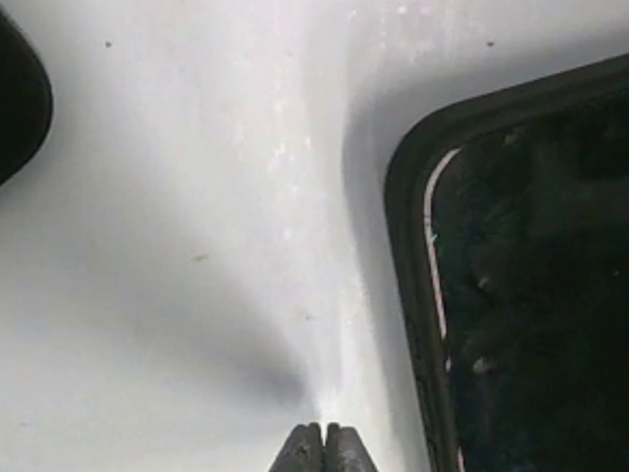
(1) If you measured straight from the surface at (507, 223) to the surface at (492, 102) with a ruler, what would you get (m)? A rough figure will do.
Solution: 0.02 m
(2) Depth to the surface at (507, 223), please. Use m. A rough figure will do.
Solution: 0.14 m
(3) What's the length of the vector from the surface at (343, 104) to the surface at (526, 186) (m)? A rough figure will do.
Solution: 0.03 m
